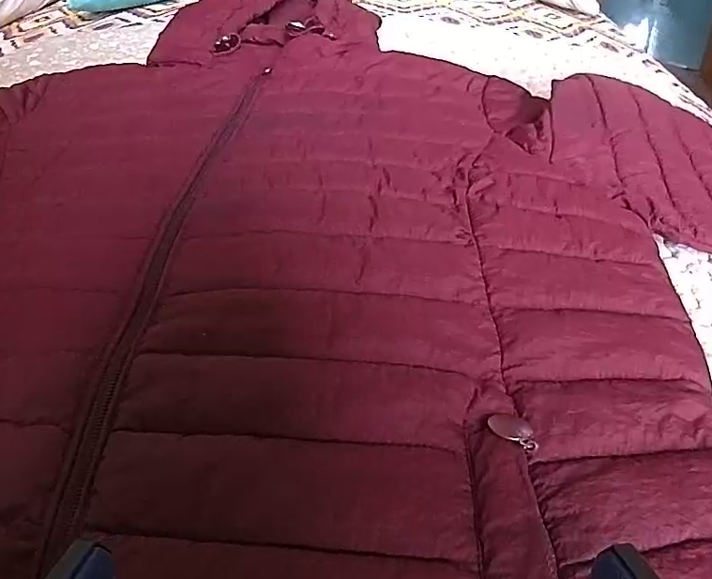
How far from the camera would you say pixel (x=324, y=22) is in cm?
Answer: 45.5 cm.
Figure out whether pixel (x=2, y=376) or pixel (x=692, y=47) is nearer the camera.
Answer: Pixel (x=2, y=376).
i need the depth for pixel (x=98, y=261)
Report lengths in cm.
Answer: 24.9 cm.
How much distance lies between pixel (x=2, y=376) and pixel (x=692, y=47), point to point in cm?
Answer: 352.9 cm.
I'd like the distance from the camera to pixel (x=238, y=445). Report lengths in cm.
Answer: 17.3 cm.
